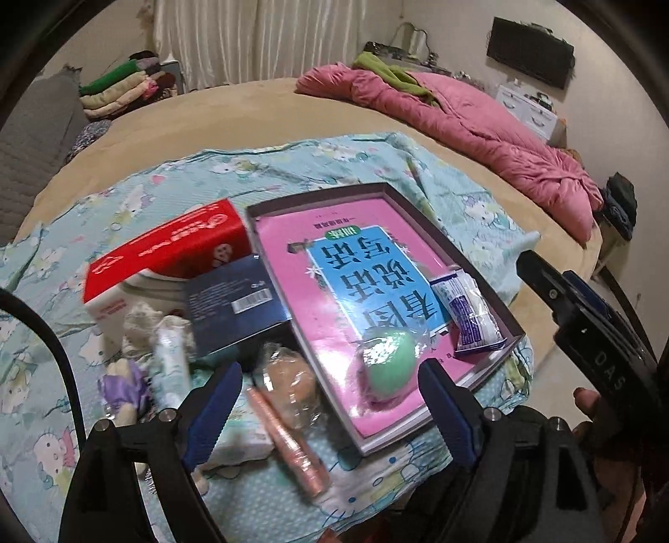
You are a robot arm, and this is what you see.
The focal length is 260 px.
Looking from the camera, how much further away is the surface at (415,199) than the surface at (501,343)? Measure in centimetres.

The depth of the surface at (415,199) exceeds that of the surface at (501,343) by 16.8 centimetres.

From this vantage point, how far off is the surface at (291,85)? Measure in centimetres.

Along the camera's viewing axis, the surface at (291,85) is 104.3 centimetres out.

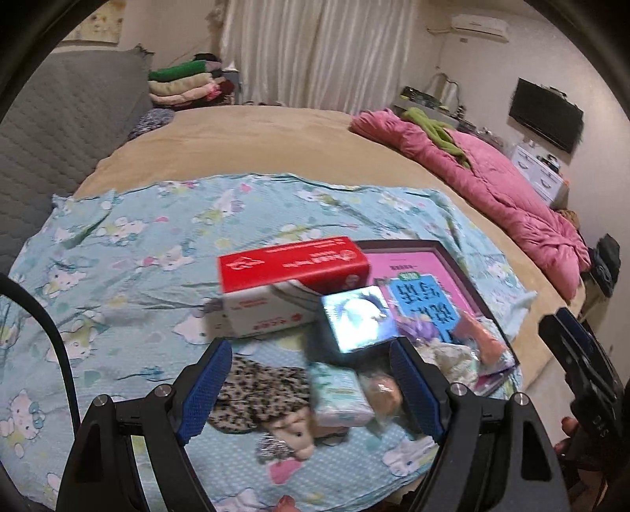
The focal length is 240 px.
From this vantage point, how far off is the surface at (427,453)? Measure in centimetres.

Along the camera's viewing axis, the surface at (427,453) is 20.9 centimetres out.

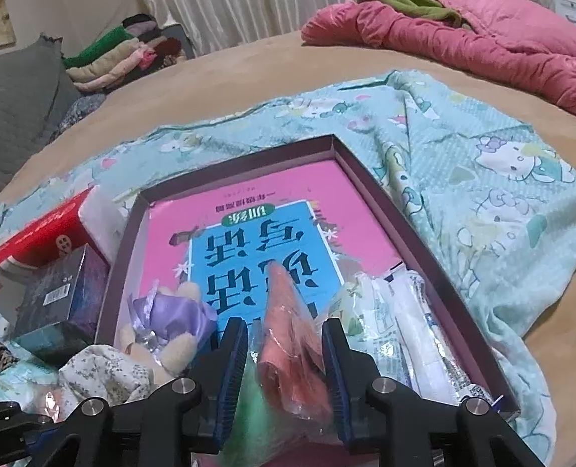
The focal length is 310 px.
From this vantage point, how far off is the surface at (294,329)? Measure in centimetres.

Along the camera's viewing axis, the surface at (294,329) is 11.7 centimetres out.

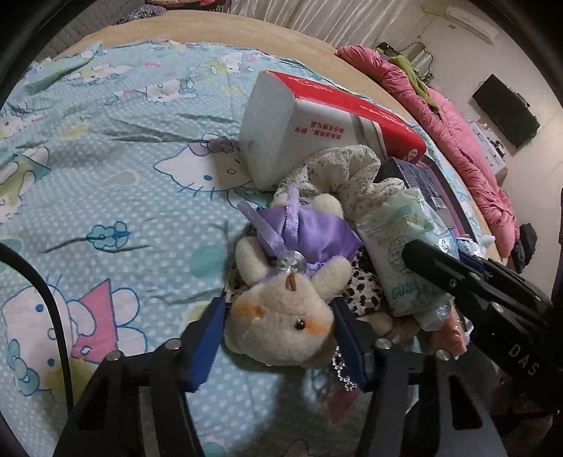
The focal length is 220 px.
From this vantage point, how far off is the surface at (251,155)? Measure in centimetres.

Along the camera's viewing axis, the surface at (251,155) is 16.5 centimetres out.

